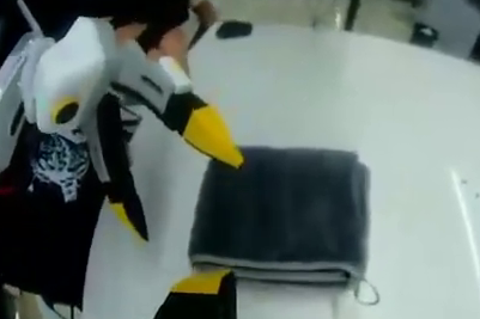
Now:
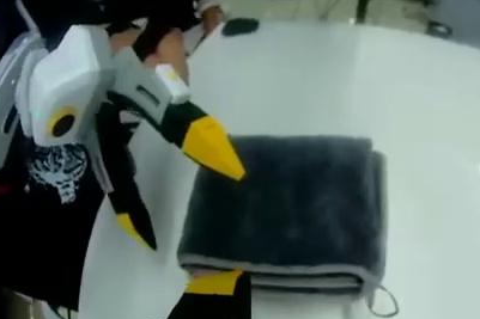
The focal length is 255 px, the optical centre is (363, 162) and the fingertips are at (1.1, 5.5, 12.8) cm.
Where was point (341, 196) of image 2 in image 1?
[331, 201]
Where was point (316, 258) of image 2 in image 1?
[310, 256]
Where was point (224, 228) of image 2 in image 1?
[229, 230]
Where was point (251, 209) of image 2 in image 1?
[253, 213]
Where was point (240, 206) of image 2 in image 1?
[242, 210]
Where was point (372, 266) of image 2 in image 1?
[358, 263]
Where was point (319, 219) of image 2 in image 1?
[311, 221]
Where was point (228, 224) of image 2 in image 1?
[232, 226]
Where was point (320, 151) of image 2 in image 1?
[312, 161]
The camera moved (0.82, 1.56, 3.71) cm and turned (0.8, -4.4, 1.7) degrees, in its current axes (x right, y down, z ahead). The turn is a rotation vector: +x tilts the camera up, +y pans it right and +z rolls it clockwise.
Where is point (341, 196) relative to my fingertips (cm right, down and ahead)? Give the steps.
Match in image 1: (331, 201)
Lens distortion: small
Without the rotation = (331, 201) rotated by (-0.8, 4.4, -1.7) degrees = (352, 205)
Parallax in x = 352 - 341 = 11 px
Pixels from centre = 352 - 363 = -11 px
Depth = (focal length * move right - pixels from centre * move ahead) / parallax = (255 * 0.82 - (-11) * 3.71) / 11 = (209.1 - (-40.81)) / 11 = 249.91 / 11 = 22.7 cm
Right of the camera = (x - centre x) * depth / focal length = (341 - 363) * 22.7 / 255 = -2.0 cm
Down from the camera = (y - centre y) * depth / focal length = (196 - 162) * 22.7 / 255 = 3.0 cm
From the fingertips = (right, down, depth) - fingertips = (-2.0, 3.0, 22.7) - (1.1, 5.5, 12.8) = (-3.1, -2.5, 9.9) cm
Is that point where the fingertips would close? no
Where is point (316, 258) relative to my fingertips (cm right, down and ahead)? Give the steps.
Match in image 1: (310, 256)
Lens distortion: small
Without the rotation = (310, 256) rotated by (-0.8, 4.4, -1.7) degrees = (333, 260)
Parallax in x = 333 - 316 = 17 px
Pixels from centre = 333 - 363 = -30 px
Depth = (focal length * move right - pixels from centre * move ahead) / parallax = (255 * 0.82 - (-30) * 3.71) / 17 = (209.1 - (-111.3)) / 17 = 320.4 / 17 = 18.8 cm
Right of the camera: about -3.7 cm
Down from the camera: about 7.5 cm
From the fingertips = (right, down, depth) - fingertips = (-3.7, 7.5, 18.8) - (1.1, 5.5, 12.8) = (-4.8, 2.0, 6.0) cm
Is that point where the fingertips would close? no
